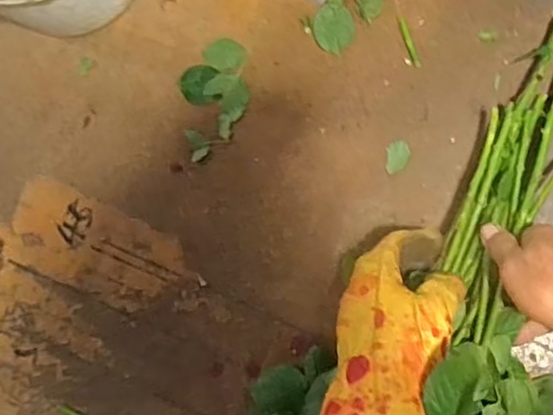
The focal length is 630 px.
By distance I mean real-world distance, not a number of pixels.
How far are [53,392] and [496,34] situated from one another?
510 mm

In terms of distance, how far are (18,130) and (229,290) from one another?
257mm

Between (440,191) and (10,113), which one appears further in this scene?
(10,113)

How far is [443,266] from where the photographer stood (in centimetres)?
50.5

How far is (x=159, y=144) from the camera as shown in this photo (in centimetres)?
60.6

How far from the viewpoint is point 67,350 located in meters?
0.603

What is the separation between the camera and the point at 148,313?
596 millimetres

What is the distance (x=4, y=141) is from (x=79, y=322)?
18.9 cm

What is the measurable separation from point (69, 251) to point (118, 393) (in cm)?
13.4

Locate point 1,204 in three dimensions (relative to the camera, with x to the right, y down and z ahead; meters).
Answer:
(-0.252, -0.005, 0.635)

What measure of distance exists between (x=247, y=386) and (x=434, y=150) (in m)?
0.264

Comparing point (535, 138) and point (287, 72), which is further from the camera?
point (287, 72)

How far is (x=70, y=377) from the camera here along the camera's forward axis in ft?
1.974

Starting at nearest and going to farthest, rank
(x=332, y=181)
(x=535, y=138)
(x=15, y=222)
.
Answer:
(x=535, y=138)
(x=332, y=181)
(x=15, y=222)

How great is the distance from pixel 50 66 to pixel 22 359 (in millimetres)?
272

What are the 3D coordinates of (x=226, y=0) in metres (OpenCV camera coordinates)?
(-0.046, -0.197, 0.600)

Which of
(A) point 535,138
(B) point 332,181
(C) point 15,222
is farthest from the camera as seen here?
(C) point 15,222

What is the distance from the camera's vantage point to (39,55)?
25.24 inches

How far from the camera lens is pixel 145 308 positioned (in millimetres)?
597

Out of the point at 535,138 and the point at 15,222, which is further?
the point at 15,222

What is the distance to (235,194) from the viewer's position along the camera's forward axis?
590mm

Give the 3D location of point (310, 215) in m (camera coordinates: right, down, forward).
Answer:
(0.032, 0.006, 0.574)

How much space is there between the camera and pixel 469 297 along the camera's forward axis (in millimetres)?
507
